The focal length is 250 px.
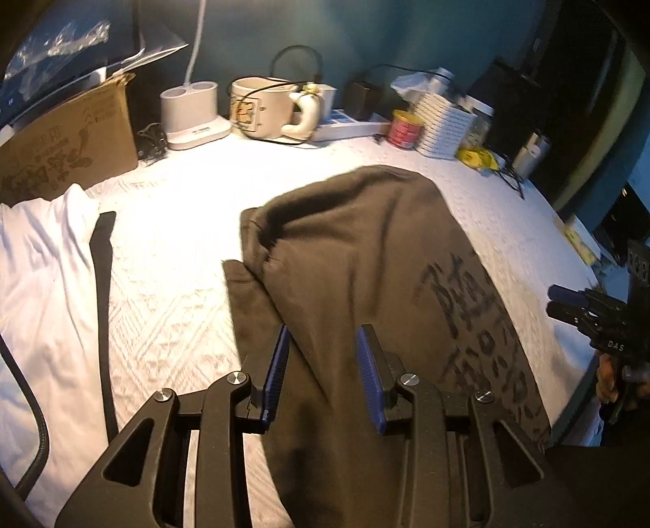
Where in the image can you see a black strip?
(103, 284)

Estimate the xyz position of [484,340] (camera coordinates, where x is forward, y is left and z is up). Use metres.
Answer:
(0.180, -0.141, -0.062)

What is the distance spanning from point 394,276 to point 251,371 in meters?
0.140

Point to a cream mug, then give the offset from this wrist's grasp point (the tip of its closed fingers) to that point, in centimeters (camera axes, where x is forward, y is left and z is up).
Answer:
(264, 108), offset (14.2, 7.7, 24.7)

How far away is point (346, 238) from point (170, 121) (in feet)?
0.978

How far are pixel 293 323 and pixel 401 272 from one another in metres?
0.096

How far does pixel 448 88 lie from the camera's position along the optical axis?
0.325m

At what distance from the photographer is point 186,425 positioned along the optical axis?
0.205ft

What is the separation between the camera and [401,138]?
1.212 ft

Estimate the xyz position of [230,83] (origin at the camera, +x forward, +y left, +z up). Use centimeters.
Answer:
(28.2, 14.3, 28.3)

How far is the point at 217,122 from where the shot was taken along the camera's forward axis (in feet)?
0.987

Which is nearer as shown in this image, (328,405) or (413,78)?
(328,405)

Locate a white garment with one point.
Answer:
(36, 284)

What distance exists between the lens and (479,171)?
1.377 feet

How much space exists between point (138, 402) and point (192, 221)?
0.160 m

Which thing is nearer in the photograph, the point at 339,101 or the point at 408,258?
the point at 408,258

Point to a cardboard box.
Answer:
[68, 150]

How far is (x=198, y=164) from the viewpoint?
251mm

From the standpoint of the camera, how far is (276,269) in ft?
0.551

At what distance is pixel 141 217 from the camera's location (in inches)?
7.51

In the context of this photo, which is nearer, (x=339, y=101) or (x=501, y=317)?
(x=501, y=317)
